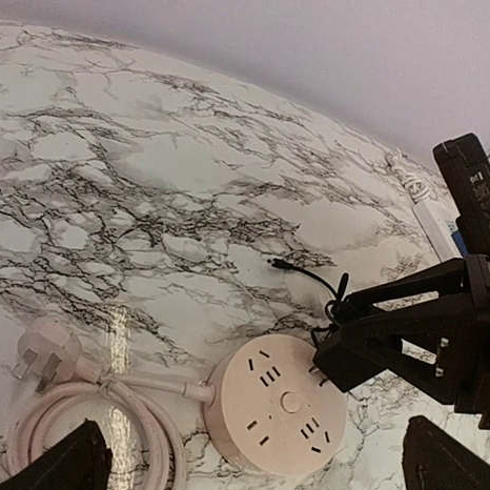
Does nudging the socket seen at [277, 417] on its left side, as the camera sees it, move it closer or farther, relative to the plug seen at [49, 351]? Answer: farther
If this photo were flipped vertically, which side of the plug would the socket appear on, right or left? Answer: right
